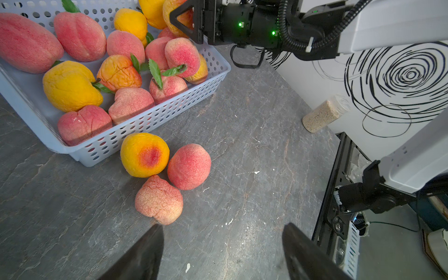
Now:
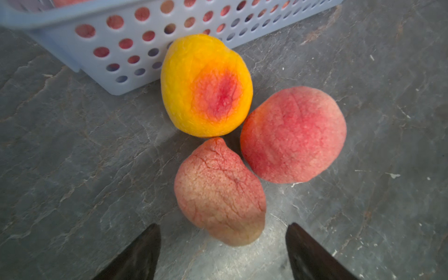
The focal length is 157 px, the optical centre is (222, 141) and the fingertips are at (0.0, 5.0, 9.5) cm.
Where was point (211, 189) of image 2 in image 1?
[153, 196]
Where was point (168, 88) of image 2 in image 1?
[127, 158]
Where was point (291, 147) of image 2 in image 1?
[185, 170]
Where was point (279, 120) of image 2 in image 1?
[179, 161]
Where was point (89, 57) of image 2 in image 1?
[85, 153]
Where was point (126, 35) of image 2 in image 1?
[103, 141]
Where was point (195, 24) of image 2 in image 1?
[135, 126]
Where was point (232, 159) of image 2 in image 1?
[162, 182]
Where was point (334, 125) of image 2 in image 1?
[201, 158]
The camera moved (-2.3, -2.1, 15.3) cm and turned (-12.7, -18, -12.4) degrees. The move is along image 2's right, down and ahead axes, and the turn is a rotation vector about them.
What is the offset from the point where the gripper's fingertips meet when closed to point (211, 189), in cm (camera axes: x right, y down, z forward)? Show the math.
Same point in image 1: (153, 196)
Lens distortion: small, but non-square pixels can throw off triangulation
Estimated depth ~ 9.1 cm
Right of the camera ~ -0.6 cm
Down from the camera ~ 2.6 cm
Offset = (right, down, depth) - fingertips = (-0.6, 2.6, 9.1) - (0.0, 5.0, 9.5) = (-0.6, -2.4, -0.4) cm
Between the fingers? no
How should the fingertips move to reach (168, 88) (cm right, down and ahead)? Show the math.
Same point in image 1: (127, 158)
Lens distortion: small, but non-square pixels can throw off triangulation
Estimated depth ~ 9.7 cm
Right of the camera ~ -3.3 cm
Down from the camera ~ -3.0 cm
Offset = (right, down, depth) - fingertips = (-3.3, -3.0, 9.7) - (0.0, 5.0, 9.5) = (-3.3, -8.0, 0.2) cm
Between the fingers? no
